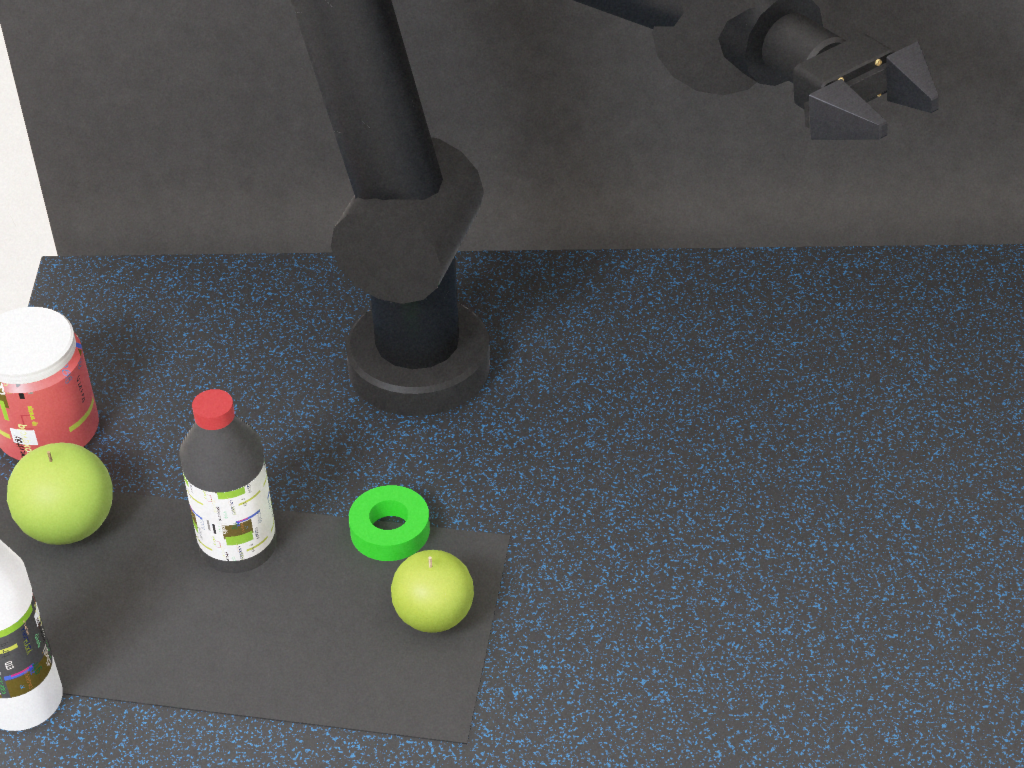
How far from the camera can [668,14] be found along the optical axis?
4.608ft

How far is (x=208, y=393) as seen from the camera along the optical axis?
1.40 m

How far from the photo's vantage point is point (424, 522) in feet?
4.88

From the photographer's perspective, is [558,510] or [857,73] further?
[558,510]

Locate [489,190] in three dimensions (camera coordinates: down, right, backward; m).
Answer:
(-0.187, -0.022, -1.803)

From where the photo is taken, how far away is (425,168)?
57.70 inches

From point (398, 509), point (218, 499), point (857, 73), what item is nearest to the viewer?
point (857, 73)

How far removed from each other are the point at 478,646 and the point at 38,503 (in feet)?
1.18

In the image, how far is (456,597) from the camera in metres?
1.40

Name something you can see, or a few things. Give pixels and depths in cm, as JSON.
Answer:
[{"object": "bottle", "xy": [227, 486], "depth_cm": 140.7}, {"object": "jar", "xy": [42, 383], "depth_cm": 150.6}]

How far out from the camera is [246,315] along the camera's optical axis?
169.6 centimetres

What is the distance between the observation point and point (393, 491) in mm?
1511

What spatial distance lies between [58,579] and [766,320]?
658 mm

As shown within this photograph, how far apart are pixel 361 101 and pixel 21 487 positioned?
1.320 feet

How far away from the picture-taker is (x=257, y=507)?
1.44 metres

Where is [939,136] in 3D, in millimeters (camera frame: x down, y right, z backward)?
(-233, 403, -1757)

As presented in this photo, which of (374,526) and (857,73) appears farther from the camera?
(374,526)

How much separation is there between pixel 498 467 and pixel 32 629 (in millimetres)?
417
